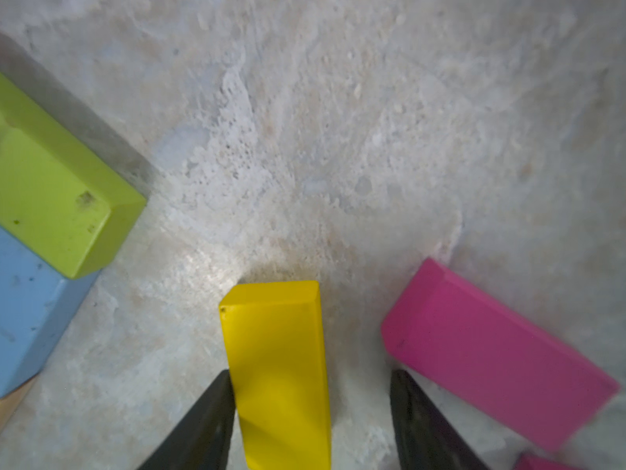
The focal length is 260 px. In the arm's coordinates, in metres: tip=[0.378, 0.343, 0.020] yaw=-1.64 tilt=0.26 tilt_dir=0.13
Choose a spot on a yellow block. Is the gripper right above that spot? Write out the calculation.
Yellow block: pixel (272, 327)
Going straight down, the gripper lands at: (319, 385)
Error right in the image ≈ -0.014 m
Error up in the image ≈ 0.028 m
Image right, in the arm's axes = (cos(yaw), sin(yaw)) = (cos(-1.64), sin(-1.64)) = (-0.069, -0.998)
Image up, in the arm's axes = (-sin(yaw), cos(yaw)) = (0.998, -0.069)
Move = error right · image right + error up · image up = -0.014 · (-0.069, -0.998) + 0.028 · (0.998, -0.069) = (0.029, 0.012) m
Goal = tip + move = (0.378, 0.343) + (0.029, 0.012) = (0.407, 0.355) m
Distance to move = √(0.029² + 0.012²) = 0.031 m
Lined up (within 0.02 m)? 0.031 ≥ 0.02, so no
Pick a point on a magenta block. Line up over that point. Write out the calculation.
Magenta block: pixel (449, 330)
Going straight down, the gripper lands at: (319, 385)
Error right in the image ≈ 0.038 m
Error up in the image ≈ 0.028 m
Image right, in the arm's axes = (cos(yaw), sin(yaw)) = (cos(-1.64), sin(-1.64)) = (-0.069, -0.998)
Image up, in the arm's axes = (-sin(yaw), cos(yaw)) = (0.998, -0.069)
Move = error right · image right + error up · image up = 0.038 · (-0.069, -0.998) + 0.028 · (0.998, -0.069) = (0.025, -0.040) m
Goal = tip + move = (0.378, 0.343) + (0.025, -0.040) = (0.403, 0.303) m
Distance to move = √(0.025² + (-0.040)²) = 0.047 m
Lined up before moving (within 0.02 m)? 0.047 ≥ 0.02, so no
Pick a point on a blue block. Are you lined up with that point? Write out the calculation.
Blue block: pixel (19, 302)
Going straight down, the gripper lands at: (319, 385)
Error right in the image ≈ -0.100 m
Error up in the image ≈ 0.030 m
Image right, in the arm's axes = (cos(yaw), sin(yaw)) = (cos(-1.64), sin(-1.64)) = (-0.069, -0.998)
Image up, in the arm's axes = (-sin(yaw), cos(yaw)) = (0.998, -0.069)
Move = error right · image right + error up · image up = -0.100 · (-0.069, -0.998) + 0.030 · (0.998, -0.069) = (0.037, 0.098) m
Goal = tip + move = (0.378, 0.343) + (0.037, 0.098) = (0.415, 0.441) m
Distance to move = √(0.037² + 0.098²) = 0.105 m
Lined up (within 0.02 m)? 0.105 ≥ 0.02, so no
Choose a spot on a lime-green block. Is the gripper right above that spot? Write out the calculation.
Lime-green block: pixel (32, 175)
Going straight down, the gripper lands at: (319, 385)
Error right in the image ≈ -0.084 m
Error up in the image ≈ 0.068 m
Image right, in the arm's axes = (cos(yaw), sin(yaw)) = (cos(-1.64), sin(-1.64)) = (-0.069, -0.998)
Image up, in the arm's axes = (-sin(yaw), cos(yaw)) = (0.998, -0.069)
Move = error right · image right + error up · image up = -0.084 · (-0.069, -0.998) + 0.068 · (0.998, -0.069) = (0.074, 0.079) m
Goal = tip + move = (0.378, 0.343) + (0.074, 0.079) = (0.452, 0.422) m
Distance to move = √(0.074² + 0.079²) = 0.108 m
Lined up (within 0.02 m)? 0.108 ≥ 0.02, so no
